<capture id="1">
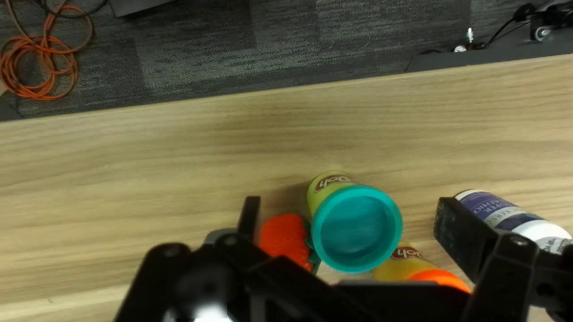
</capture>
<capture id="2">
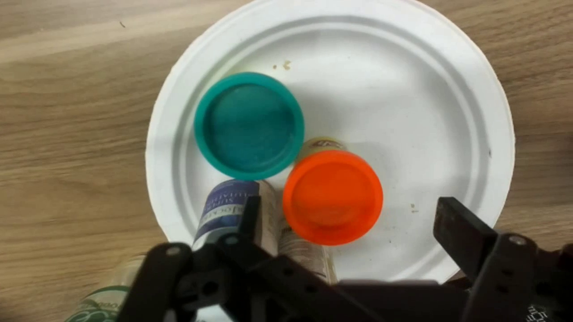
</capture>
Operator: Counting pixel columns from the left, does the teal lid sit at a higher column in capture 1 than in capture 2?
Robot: yes
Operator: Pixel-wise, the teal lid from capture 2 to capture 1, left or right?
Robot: right
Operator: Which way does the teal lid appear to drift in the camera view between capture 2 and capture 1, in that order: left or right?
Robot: right
